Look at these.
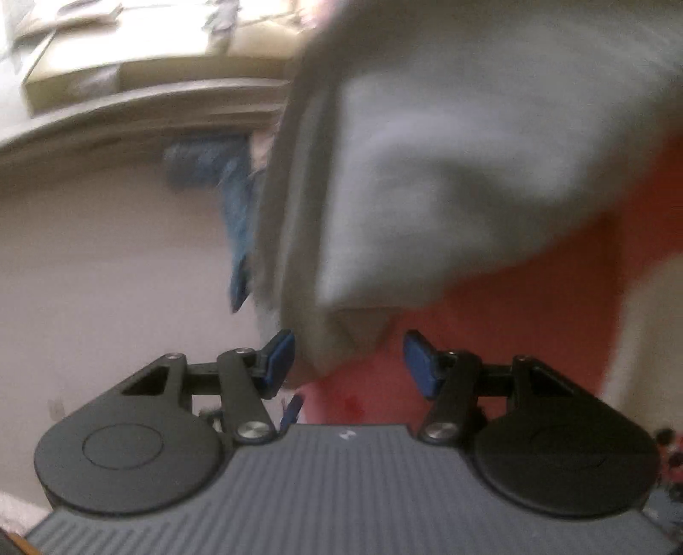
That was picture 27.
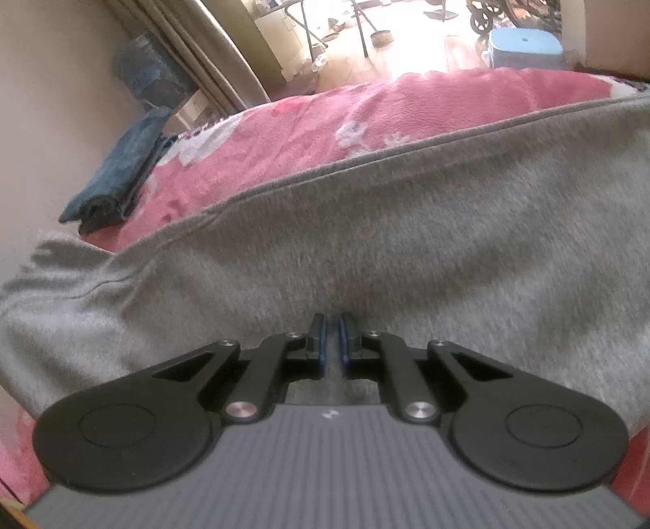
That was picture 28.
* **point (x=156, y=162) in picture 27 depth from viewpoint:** 1.32 m
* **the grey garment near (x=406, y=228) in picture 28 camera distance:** 0.14 m
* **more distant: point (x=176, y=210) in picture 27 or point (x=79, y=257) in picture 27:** point (x=176, y=210) in picture 27
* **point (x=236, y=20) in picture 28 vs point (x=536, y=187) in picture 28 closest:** point (x=536, y=187) in picture 28
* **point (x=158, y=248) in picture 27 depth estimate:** 1.26 m
